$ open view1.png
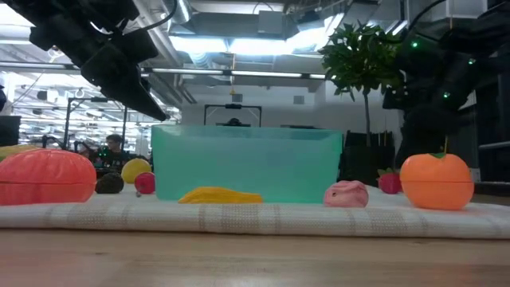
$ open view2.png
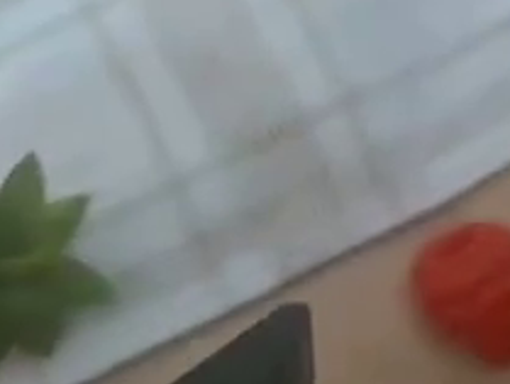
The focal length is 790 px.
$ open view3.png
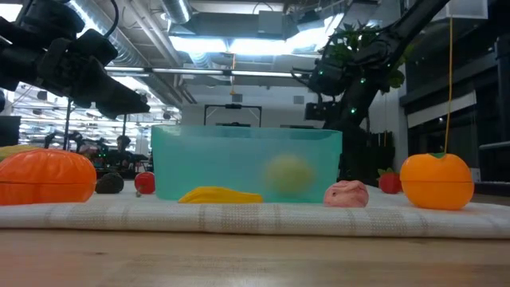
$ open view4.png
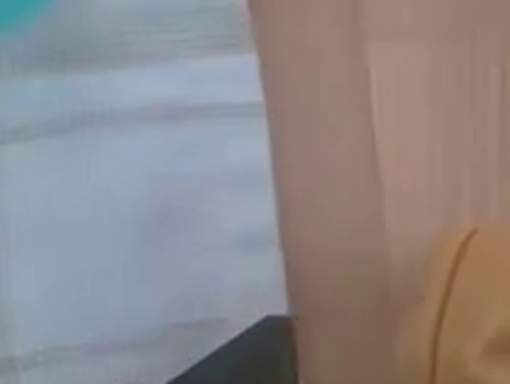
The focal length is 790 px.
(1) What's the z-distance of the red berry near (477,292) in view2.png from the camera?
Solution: roughly 13.9 centimetres
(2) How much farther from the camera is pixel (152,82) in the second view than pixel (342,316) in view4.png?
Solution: 2.2 centimetres
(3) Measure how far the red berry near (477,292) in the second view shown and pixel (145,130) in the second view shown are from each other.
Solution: roughly 7.1 centimetres
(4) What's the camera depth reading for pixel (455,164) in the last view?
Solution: roughly 14.5 centimetres
